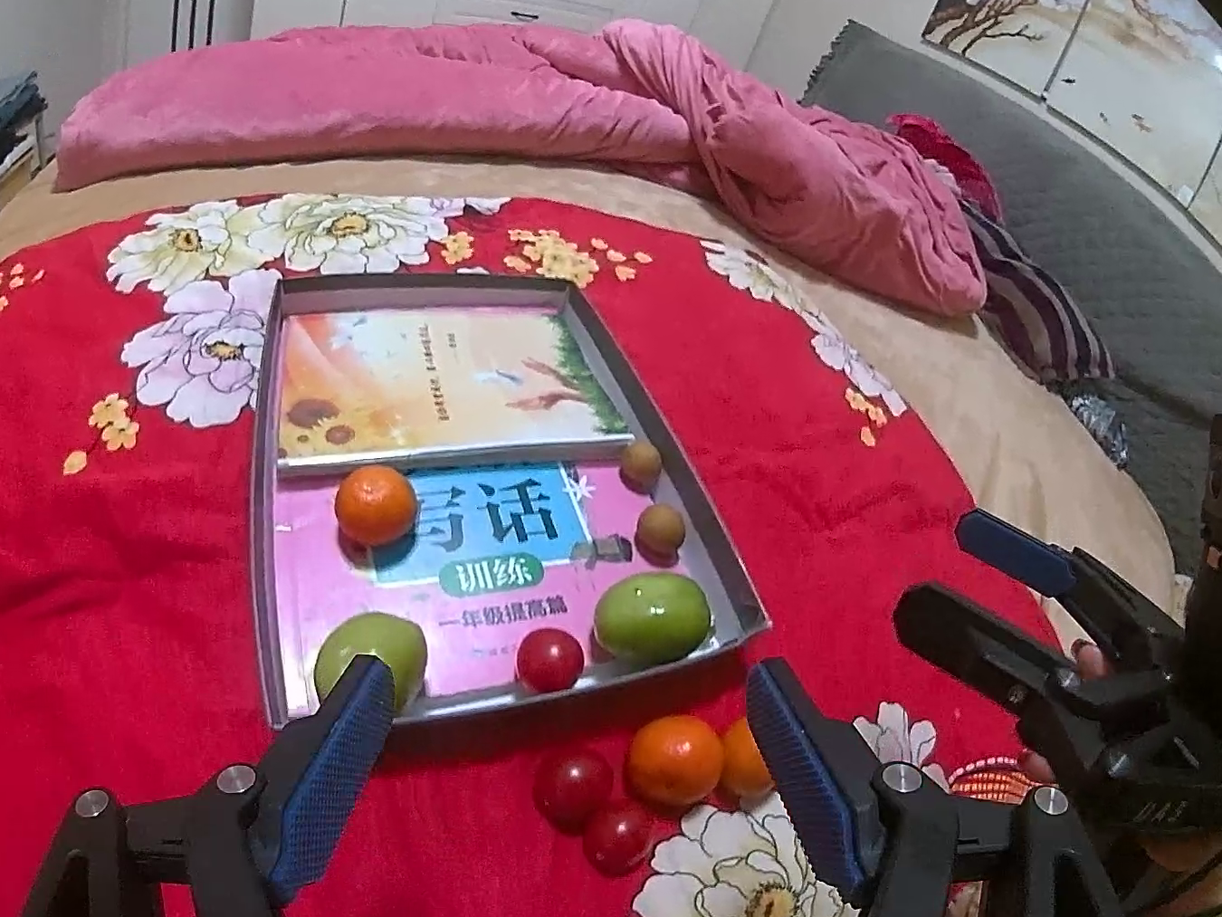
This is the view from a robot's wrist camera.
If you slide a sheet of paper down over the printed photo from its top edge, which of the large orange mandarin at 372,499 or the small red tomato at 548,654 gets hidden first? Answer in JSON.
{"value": "the large orange mandarin"}

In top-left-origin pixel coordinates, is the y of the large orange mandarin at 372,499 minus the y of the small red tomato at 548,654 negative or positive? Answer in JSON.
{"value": "negative"}

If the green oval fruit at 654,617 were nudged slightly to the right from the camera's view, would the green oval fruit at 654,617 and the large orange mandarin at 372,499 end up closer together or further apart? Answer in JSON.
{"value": "further apart"}

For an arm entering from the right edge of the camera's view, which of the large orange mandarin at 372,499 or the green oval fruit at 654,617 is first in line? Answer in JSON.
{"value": "the green oval fruit"}

